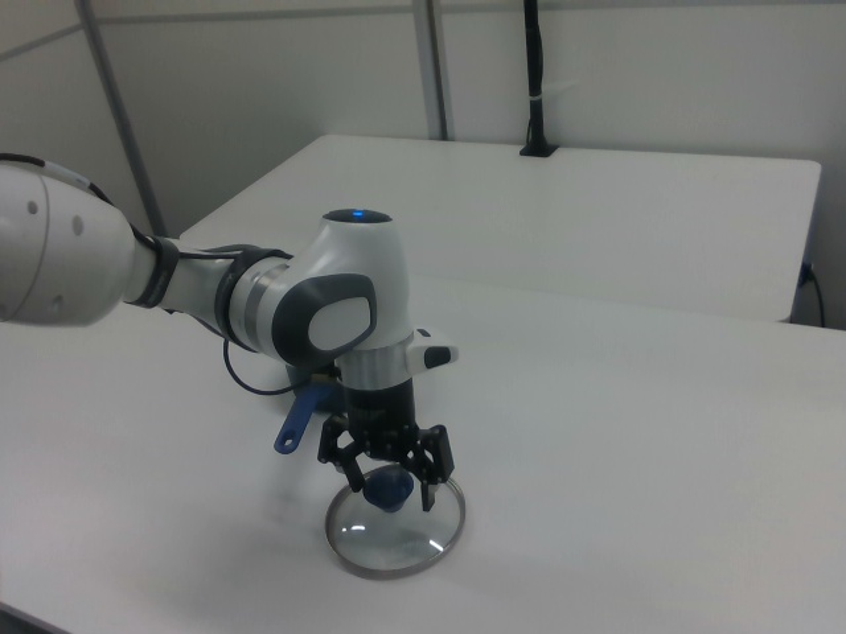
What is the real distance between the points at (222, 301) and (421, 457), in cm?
28.3
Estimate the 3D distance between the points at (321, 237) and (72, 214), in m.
0.248
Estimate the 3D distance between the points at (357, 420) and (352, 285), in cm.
17.5
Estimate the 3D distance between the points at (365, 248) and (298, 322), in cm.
10.2
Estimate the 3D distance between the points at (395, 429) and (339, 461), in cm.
9.9
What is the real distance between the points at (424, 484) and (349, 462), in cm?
9.3
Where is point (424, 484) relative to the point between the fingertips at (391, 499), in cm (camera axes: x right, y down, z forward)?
3.8, -2.8, -4.5
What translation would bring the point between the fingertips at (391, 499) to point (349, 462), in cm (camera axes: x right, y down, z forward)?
-4.8, -4.6, -1.5
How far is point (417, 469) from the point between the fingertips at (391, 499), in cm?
7.3
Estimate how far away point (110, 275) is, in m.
0.584
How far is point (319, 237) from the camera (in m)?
0.760
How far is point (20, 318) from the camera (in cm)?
56.7
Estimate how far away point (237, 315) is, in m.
0.753
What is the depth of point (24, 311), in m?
0.558
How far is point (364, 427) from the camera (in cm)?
85.2
